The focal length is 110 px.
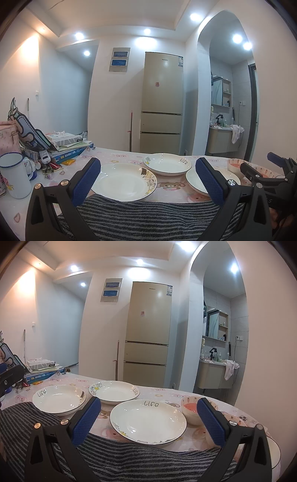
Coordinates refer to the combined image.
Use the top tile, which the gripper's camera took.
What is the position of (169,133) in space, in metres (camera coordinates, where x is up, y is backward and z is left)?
(-0.107, -1.400, -0.264)

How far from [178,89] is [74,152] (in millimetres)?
1307

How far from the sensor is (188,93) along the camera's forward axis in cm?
179.1

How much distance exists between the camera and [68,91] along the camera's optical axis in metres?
2.557

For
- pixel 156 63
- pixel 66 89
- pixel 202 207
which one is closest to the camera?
pixel 202 207

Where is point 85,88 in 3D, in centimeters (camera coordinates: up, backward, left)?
(130.8, -345.4, 223.2)

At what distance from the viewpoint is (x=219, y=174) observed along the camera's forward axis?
71 millimetres

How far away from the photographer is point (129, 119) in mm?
1839

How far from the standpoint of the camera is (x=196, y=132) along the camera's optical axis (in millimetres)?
1510

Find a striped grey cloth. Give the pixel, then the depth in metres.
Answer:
(148,219), 0.143 metres

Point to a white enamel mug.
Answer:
(14,174)

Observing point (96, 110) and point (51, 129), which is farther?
point (51, 129)

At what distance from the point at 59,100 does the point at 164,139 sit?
2.744 metres

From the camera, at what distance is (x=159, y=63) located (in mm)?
1301

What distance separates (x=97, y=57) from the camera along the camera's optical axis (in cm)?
168.0

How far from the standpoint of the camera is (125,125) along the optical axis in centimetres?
184.0

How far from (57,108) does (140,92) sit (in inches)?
86.41

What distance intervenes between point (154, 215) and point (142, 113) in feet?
4.059

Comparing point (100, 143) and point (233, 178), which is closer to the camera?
point (233, 178)
